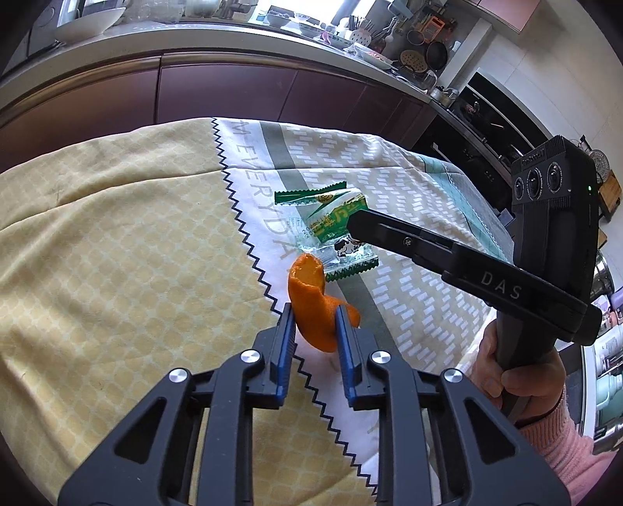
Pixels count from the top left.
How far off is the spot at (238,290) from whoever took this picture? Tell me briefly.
13.4cm from the camera.

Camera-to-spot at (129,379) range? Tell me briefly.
Roughly 7.9cm.

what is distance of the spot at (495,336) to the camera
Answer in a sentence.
I'd estimate 11.7cm.

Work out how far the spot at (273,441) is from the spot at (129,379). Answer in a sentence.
I get 7.9cm.

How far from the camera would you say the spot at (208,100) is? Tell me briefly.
Estimated at 38.8cm.

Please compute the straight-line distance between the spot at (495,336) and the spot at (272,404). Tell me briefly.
Looks like 14.2cm.

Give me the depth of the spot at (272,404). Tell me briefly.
Close to 6.6cm.

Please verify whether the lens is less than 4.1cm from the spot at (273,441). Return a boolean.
false

